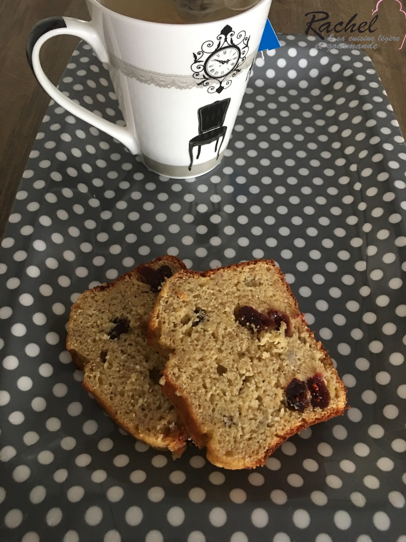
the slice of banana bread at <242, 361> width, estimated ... 87 mm
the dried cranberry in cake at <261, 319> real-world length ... 26 mm
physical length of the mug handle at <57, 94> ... 77 mm
